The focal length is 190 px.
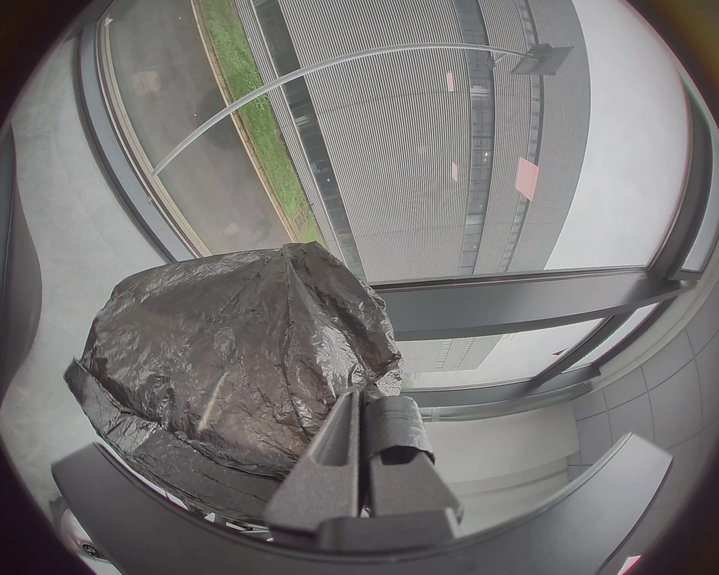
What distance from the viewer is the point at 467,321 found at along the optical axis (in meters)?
0.507

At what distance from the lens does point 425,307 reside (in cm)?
56.1

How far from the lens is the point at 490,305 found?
1.710 feet

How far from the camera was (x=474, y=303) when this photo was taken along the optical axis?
535 millimetres

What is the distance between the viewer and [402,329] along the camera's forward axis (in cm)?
53.7
